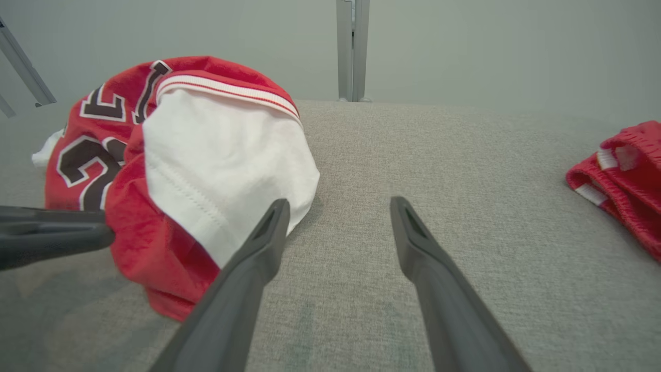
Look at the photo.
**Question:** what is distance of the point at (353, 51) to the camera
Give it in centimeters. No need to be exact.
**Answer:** 62 centimeters

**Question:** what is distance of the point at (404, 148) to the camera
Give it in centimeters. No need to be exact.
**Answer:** 26 centimeters

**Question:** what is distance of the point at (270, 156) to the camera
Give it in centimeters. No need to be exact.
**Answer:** 16 centimeters

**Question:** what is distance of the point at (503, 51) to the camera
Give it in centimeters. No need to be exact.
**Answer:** 58 centimeters

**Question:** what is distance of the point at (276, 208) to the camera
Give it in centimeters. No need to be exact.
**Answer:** 10 centimeters

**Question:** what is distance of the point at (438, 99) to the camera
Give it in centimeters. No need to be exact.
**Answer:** 67 centimeters

